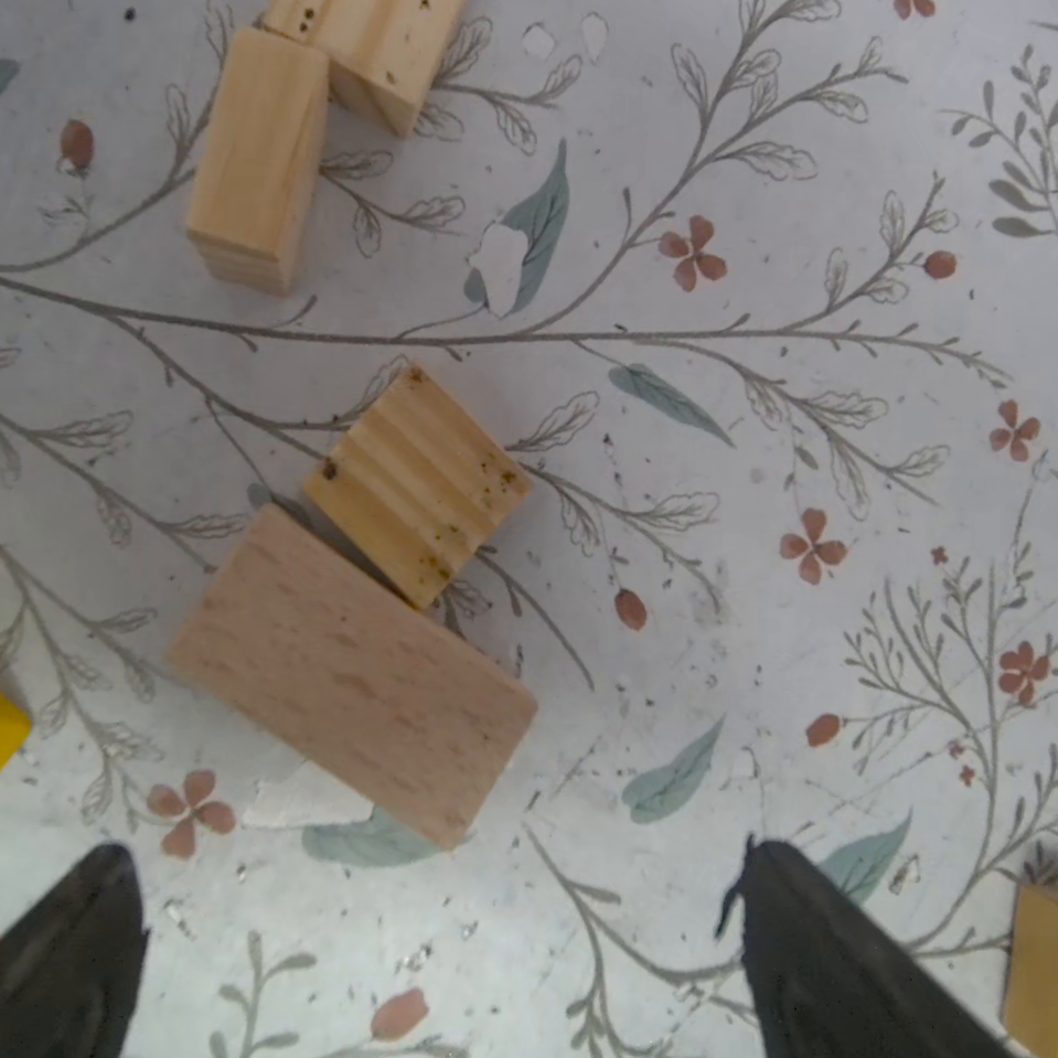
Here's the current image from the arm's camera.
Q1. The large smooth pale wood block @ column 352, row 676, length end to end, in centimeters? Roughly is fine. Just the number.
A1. 6

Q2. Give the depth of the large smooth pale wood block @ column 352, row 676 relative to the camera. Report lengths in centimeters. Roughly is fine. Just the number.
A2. 13

